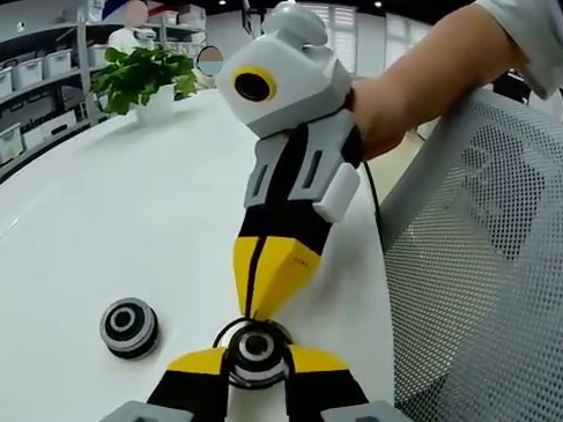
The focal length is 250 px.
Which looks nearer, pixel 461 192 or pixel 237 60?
pixel 237 60

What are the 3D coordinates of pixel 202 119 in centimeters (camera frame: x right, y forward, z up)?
(-23.1, 67.7, 28.0)

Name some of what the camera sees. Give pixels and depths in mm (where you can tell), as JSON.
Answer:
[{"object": "grey mesh chair", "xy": [504, 303]}, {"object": "thin black rubber ring", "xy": [226, 328]}, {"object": "small metal wheel", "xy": [256, 348], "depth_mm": 117}]

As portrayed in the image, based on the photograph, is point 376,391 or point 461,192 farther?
point 461,192

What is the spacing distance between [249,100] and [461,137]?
203 mm

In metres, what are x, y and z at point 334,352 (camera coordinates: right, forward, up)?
(0.035, 0.135, -0.088)

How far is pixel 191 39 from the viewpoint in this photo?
3.38 m

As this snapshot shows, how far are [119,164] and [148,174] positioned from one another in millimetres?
120

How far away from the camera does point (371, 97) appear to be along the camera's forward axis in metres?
0.16

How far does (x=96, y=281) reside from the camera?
0.17 m

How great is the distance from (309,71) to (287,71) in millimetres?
12

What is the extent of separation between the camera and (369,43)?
13.224 feet

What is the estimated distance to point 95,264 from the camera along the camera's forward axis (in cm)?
18.5

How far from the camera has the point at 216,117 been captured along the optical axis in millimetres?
687

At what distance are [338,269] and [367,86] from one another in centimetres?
15.3

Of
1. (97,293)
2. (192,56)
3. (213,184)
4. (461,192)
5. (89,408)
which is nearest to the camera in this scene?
(89,408)

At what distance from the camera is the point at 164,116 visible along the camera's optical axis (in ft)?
2.32

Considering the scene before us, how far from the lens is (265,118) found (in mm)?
158
